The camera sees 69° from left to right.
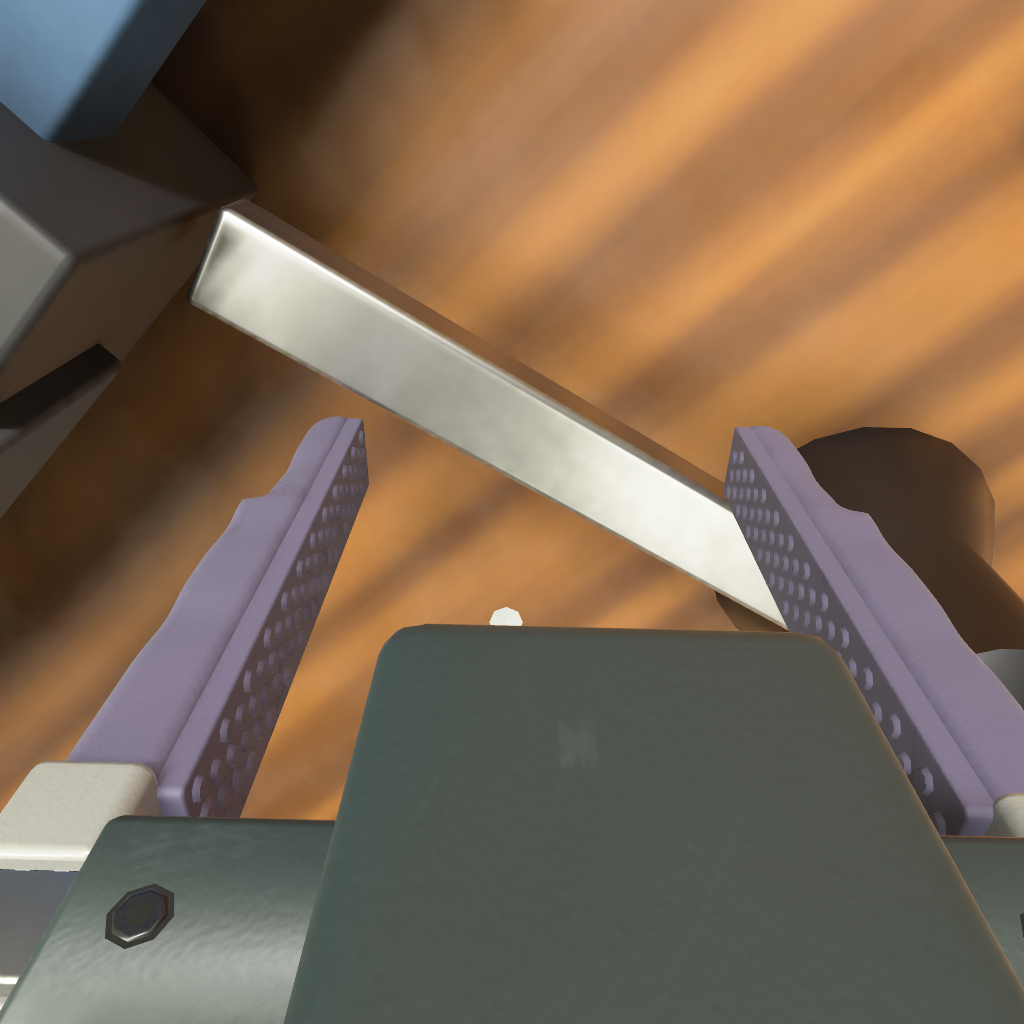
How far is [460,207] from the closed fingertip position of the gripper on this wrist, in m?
0.074

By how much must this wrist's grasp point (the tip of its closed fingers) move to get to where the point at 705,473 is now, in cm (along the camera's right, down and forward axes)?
(3.9, 0.3, 1.4)

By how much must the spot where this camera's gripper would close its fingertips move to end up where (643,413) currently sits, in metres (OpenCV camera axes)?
(0.031, -0.016, 0.053)

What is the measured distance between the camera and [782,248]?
197 mm

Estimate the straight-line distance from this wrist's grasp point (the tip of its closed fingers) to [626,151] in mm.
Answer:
82

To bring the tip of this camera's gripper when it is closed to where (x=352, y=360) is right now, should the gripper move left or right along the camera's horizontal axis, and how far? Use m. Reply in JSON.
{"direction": "left", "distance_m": 0.042}

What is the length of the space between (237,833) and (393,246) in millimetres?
168

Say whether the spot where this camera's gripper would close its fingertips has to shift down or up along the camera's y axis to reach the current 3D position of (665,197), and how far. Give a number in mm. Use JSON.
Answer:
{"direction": "up", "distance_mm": 68}

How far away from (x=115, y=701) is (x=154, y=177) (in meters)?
0.112

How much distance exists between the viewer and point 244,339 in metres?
0.211

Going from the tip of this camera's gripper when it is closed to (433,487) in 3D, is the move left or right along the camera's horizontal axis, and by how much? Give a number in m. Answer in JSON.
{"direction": "left", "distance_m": 0.032}

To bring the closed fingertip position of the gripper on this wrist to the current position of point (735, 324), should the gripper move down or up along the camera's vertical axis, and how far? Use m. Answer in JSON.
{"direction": "up", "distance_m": 0.039}

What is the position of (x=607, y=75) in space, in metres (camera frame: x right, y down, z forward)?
(0.023, -0.104, 0.178)

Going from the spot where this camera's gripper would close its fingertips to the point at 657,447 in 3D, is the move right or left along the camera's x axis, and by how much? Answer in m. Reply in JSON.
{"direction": "right", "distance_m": 0.026}

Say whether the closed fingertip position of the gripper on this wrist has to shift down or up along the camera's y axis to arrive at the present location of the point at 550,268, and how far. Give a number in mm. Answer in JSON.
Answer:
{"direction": "up", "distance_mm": 53}

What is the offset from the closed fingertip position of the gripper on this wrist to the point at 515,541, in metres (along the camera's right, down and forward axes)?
(-0.007, 0.022, 0.076)

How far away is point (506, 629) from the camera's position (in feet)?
0.166

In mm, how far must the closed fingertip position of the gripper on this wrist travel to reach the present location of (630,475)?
20

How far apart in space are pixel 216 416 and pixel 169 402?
0.014m

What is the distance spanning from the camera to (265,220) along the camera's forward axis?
150 mm
